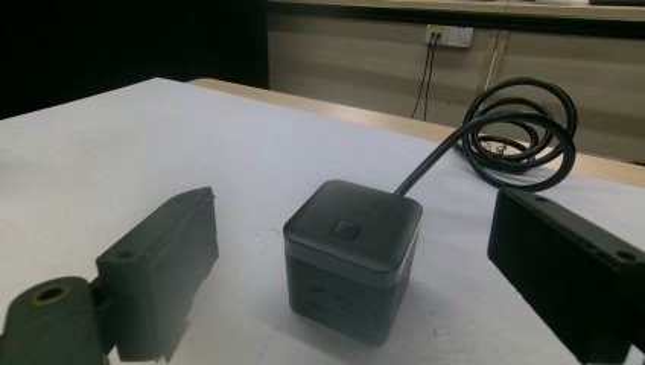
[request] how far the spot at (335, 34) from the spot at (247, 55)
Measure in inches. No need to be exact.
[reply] 18 inches
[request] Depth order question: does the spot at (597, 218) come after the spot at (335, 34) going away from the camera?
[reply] nope
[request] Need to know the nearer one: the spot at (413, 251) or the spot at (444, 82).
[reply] the spot at (413, 251)
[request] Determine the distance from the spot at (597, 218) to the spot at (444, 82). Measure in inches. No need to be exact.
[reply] 49 inches
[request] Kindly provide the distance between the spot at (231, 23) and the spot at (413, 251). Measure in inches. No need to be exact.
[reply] 46 inches
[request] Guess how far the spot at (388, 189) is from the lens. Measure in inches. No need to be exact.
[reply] 11 inches
